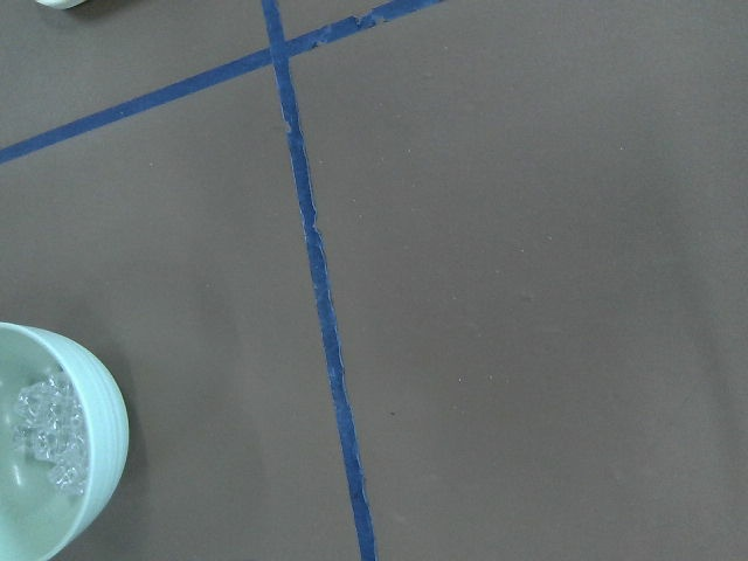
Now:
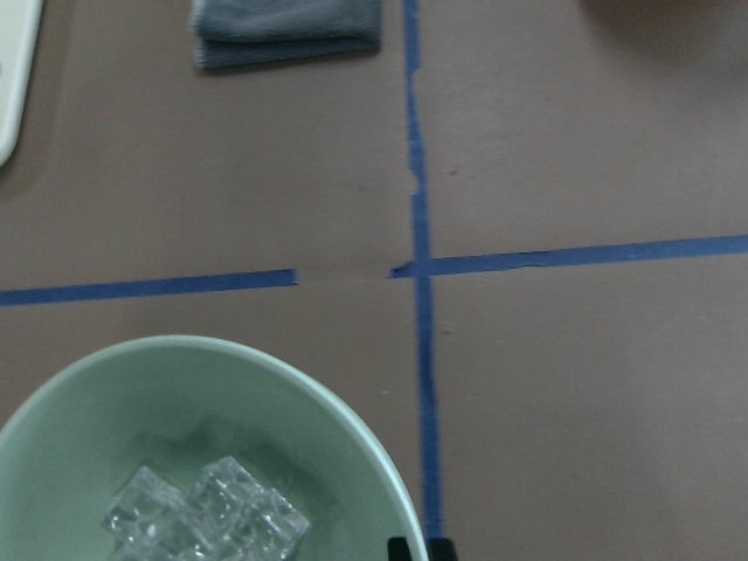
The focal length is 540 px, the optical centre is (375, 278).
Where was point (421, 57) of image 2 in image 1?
out of view
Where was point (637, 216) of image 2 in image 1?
out of view
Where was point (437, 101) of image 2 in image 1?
out of view
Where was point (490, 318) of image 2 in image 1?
out of view
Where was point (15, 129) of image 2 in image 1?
out of view
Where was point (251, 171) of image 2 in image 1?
out of view
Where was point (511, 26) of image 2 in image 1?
out of view
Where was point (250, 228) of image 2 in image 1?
out of view
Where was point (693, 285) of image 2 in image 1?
out of view
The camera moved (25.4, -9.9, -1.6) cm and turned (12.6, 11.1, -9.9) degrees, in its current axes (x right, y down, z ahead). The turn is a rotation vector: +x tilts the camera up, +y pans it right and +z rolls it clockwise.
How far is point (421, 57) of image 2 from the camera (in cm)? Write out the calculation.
In image 1: out of view, so can't triangulate
Depth by eye ≈ 34.8 cm
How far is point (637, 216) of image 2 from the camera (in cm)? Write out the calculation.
In image 1: out of view, so can't triangulate
Depth by eye ≈ 30.6 cm
